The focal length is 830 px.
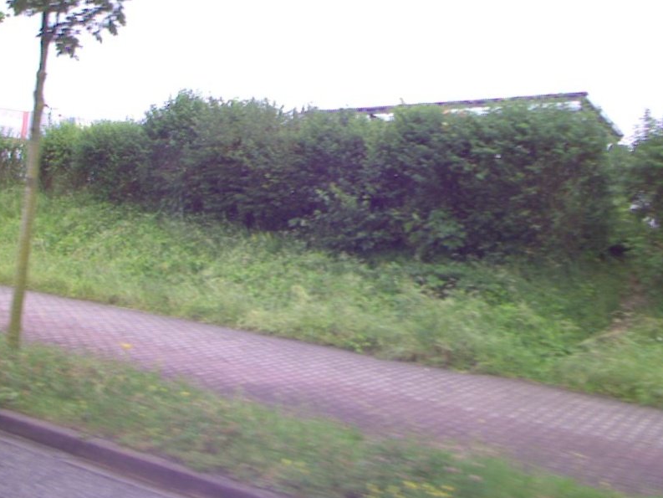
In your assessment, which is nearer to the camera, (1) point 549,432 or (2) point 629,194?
(1) point 549,432

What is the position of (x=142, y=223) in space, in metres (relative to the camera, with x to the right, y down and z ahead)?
(-4.46, -0.57, 19.23)

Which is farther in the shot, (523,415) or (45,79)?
(523,415)

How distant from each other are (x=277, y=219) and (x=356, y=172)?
2478 millimetres

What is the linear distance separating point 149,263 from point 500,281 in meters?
7.11

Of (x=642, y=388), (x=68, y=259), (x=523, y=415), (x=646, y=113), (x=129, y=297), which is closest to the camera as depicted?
(x=523, y=415)

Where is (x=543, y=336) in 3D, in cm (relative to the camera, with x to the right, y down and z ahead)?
(322, 128, 1274)

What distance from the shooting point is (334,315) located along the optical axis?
41.9ft

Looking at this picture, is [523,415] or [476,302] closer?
[523,415]

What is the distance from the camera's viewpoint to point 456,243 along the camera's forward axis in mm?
14799

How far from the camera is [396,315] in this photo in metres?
13.3

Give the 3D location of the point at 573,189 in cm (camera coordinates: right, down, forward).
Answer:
(399, -95, 1396)

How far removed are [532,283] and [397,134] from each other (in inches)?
144

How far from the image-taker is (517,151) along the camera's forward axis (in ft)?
46.3

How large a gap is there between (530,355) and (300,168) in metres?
6.90

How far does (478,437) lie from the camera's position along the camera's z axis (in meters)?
7.48

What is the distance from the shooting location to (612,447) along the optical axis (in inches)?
303

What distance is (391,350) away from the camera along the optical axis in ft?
38.9

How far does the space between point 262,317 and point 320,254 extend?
13.2 ft

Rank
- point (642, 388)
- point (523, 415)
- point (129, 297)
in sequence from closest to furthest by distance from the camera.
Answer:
point (523, 415)
point (642, 388)
point (129, 297)

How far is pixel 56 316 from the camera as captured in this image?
12.2m

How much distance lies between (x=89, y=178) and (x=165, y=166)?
2.77 metres

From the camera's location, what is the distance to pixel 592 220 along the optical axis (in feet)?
47.0
